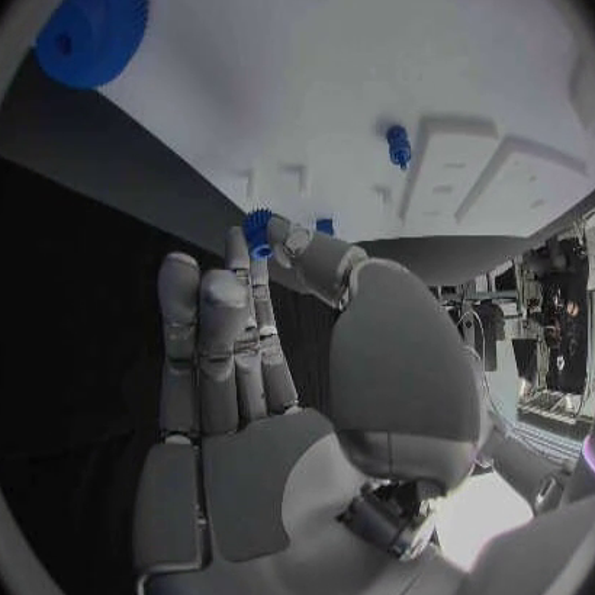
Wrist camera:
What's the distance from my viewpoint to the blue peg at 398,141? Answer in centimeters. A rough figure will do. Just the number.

9

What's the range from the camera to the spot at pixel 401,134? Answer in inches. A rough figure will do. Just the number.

4

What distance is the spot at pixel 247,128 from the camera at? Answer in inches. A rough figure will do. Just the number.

4

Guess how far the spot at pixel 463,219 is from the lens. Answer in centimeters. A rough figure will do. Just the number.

17

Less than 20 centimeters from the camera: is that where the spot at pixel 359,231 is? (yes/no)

no

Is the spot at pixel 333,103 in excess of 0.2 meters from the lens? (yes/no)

no

